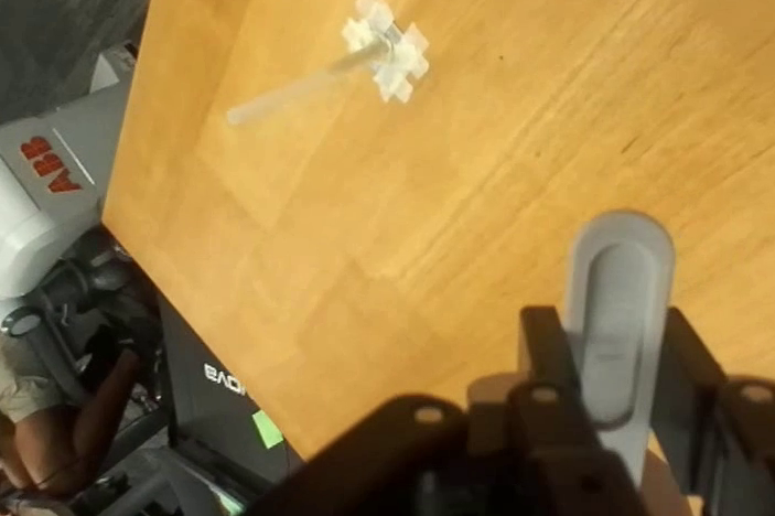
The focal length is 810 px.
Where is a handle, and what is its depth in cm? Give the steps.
Pixel: (622, 330)
Endpoints: (567, 340), (660, 353)
Apparent span = √((660 - 567)² + (353 - 340)²) = 94 px
Actual span ≈ 1.8 cm
Distance = focal length × actual span / apparent span = 810 × 1.8 / 94 = 15.5 cm
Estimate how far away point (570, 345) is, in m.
0.156
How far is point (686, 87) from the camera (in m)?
0.301
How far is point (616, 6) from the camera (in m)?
0.302
